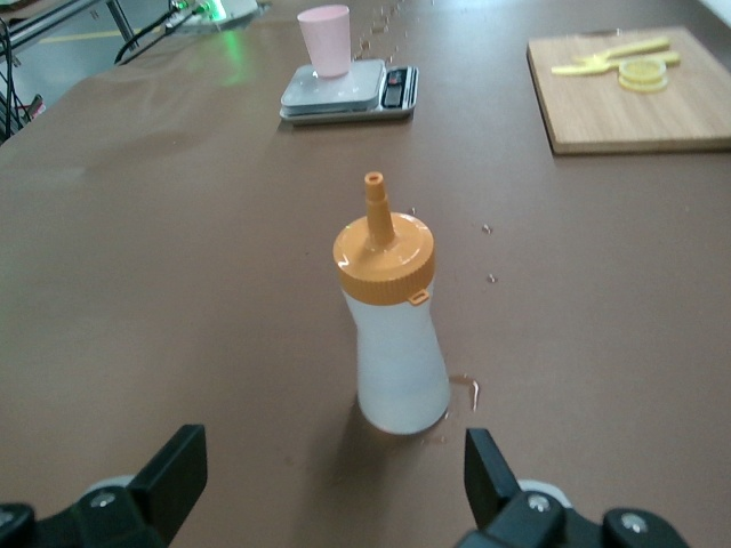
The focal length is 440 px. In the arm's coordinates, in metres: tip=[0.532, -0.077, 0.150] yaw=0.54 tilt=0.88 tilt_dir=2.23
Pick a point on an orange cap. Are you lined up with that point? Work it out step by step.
Orange cap: at (384, 250)
Going straight down, the gripper lands at: (387, 538)
Error right in the image ≈ 0.021 m
Error up in the image ≈ 0.093 m
Image right, in the arm's axes = (cos(yaw), sin(yaw)) = (cos(0.54), sin(0.54)) = (0.858, 0.514)
Image up, in the arm's axes = (-sin(yaw), cos(yaw)) = (-0.514, 0.858)
Move = error right · image right + error up · image up = 0.021 · (0.858, 0.514) + 0.093 · (-0.514, 0.858) = (-0.030, 0.091) m
New position = tip + move = (0.532, -0.077) + (-0.030, 0.091) = (0.502, 0.014) m
Distance to move = √((-0.030)² + 0.091²) = 0.096 m
Lined up (within 0.02 m)? 0.096 ≥ 0.02, so no
